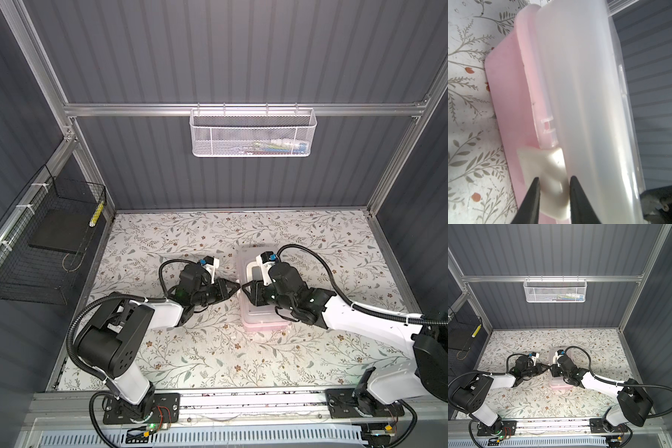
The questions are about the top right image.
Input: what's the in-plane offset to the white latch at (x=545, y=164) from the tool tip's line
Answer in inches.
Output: 0.2 inches left, then 0.5 inches up
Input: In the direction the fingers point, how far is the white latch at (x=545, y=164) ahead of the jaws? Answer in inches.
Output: 0.2 inches
